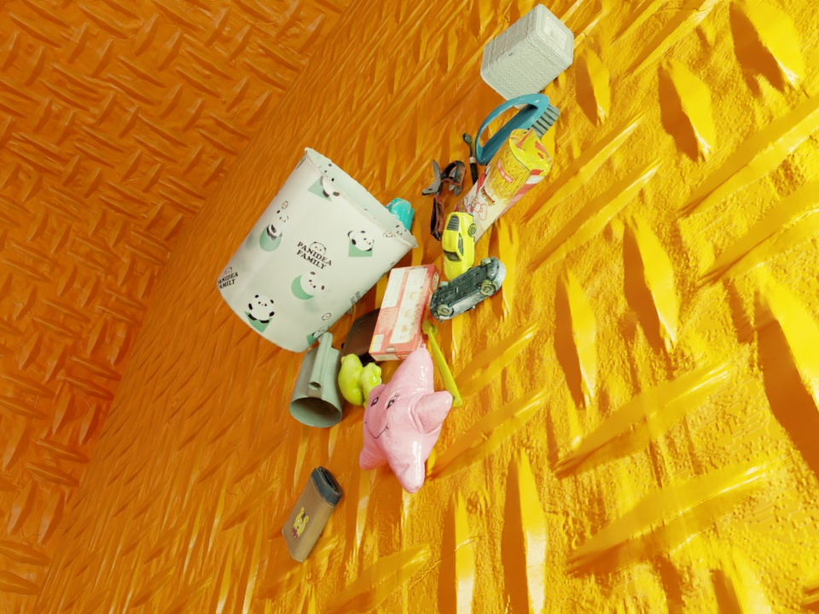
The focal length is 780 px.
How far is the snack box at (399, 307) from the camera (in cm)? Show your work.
Edge pixels: (417, 265), (391, 360)
Real span parallel to the image plane ≈ 14.5 cm
Span in pixels = √((417 - 391)² + (360 - 265)²) = 98 px
Depth = focal length · real span / span in pixels = 780 · 14.5 / 98 = 115.4 cm
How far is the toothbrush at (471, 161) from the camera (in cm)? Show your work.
Edge pixels: (465, 133), (476, 182)
Real span parallel to the image plane ≈ 8.1 cm
Span in pixels = √((476 - 465)² + (182 - 133)²) = 50 px
Depth = focal length · real span / span in pixels = 780 · 8.1 / 50 = 126.4 cm
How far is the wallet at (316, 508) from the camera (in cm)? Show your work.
Edge pixels: (332, 473), (289, 554)
Real span parallel to the image plane ≈ 13.0 cm
Span in pixels = √((332 - 289)² + (554 - 473)²) = 92 px
Depth = focal length · real span / span in pixels = 780 · 13.0 / 92 = 110.2 cm
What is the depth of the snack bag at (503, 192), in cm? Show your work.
Edge pixels: (532, 129), (457, 211)
Real span parallel to the image plane ≈ 15.7 cm
Span in pixels = √((532 - 457)² + (211 - 129)²) = 111 px
Depth = focal length · real span / span in pixels = 780 · 15.7 / 111 = 110.3 cm
